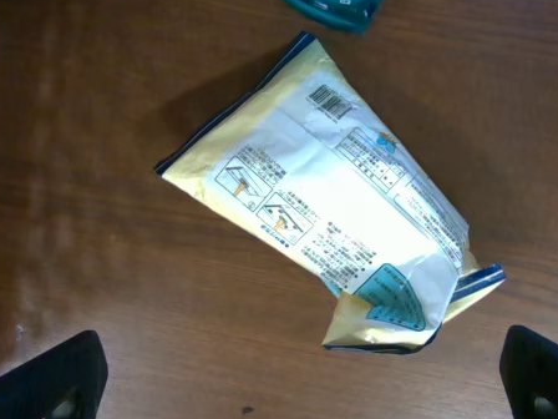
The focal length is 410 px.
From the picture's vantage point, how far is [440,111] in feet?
0.897

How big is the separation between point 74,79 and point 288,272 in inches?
8.21

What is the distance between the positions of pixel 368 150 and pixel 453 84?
0.091m

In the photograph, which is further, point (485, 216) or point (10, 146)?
point (10, 146)

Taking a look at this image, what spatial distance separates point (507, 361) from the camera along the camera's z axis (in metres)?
0.090

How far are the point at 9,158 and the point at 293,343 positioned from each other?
0.250 m

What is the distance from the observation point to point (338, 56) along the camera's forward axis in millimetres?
278

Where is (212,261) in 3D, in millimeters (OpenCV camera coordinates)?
(-48, 38, 300)

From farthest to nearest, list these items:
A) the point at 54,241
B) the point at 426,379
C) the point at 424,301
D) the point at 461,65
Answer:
1. the point at 54,241
2. the point at 426,379
3. the point at 461,65
4. the point at 424,301

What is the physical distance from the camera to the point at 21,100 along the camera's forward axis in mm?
306

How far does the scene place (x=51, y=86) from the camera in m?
0.303

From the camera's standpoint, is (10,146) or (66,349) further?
(10,146)

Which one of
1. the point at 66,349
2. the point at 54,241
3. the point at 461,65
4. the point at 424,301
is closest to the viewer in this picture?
the point at 66,349

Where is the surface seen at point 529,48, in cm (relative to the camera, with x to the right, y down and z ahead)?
(17.2, -11.1, 26.3)

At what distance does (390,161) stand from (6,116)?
0.278m

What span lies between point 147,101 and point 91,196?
8.1 centimetres

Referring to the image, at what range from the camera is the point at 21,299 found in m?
0.320

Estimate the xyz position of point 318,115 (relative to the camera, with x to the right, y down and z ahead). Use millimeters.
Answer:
(24, -57, 246)

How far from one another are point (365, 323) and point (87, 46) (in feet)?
0.882

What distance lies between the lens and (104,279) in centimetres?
31.1

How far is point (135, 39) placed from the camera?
29.3 centimetres

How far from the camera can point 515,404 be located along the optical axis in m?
0.087

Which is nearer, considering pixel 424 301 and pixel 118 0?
pixel 424 301
